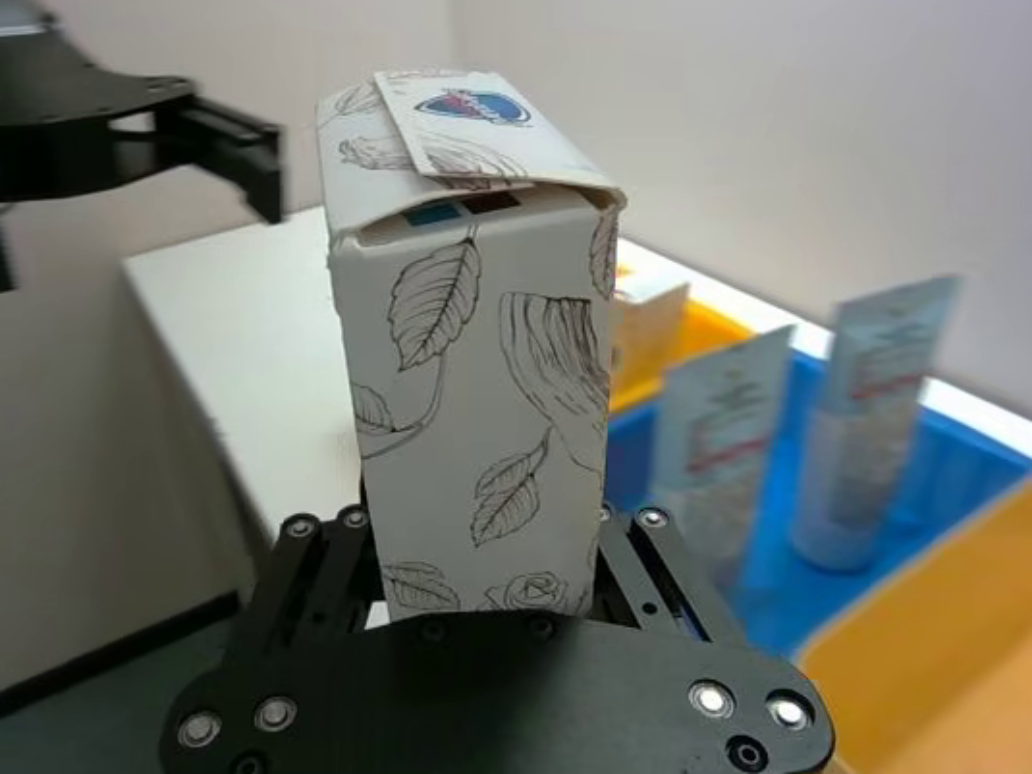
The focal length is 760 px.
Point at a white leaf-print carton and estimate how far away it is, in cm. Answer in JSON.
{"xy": [469, 221], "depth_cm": 9.6}
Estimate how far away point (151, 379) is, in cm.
102.1
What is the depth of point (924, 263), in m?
0.552
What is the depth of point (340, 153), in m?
0.116
